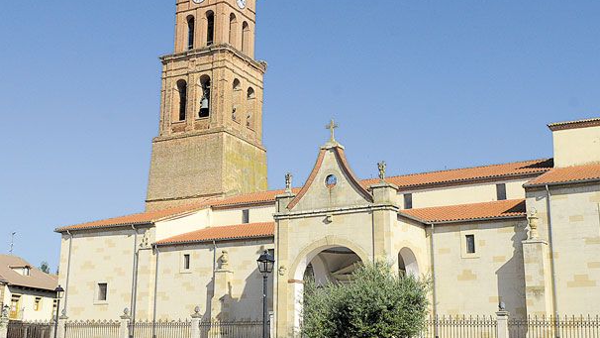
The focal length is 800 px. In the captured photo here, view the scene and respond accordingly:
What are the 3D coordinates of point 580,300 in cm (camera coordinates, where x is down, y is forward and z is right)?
(556, 3457, 1183)

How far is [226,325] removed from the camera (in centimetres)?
4092

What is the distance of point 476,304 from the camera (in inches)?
1467

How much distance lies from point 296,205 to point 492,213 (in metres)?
9.22

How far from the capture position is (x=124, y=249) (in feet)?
154

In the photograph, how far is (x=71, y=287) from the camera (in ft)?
160

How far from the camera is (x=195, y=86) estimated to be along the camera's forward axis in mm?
59974

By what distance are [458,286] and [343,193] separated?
6.99 m

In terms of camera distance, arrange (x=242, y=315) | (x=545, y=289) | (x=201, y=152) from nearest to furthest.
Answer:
1. (x=545, y=289)
2. (x=242, y=315)
3. (x=201, y=152)

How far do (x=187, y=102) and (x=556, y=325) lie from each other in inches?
1372

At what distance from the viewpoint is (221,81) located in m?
58.6

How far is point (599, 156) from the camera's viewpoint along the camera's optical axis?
128ft

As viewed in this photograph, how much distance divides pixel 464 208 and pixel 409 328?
18.5 metres

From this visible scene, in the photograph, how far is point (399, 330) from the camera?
2221 centimetres

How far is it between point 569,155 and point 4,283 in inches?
1862

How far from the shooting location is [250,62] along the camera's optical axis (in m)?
62.4

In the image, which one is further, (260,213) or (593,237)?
(260,213)

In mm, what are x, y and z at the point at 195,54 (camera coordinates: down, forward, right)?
(-8750, 60424, -7973)

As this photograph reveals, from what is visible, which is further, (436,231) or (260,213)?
(260,213)

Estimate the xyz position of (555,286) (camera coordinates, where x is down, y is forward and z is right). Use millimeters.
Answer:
(5076, 35243, 11015)

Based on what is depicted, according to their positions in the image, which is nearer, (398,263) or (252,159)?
(398,263)

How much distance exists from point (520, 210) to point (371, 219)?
7.13 meters

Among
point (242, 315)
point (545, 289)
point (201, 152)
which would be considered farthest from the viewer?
point (201, 152)
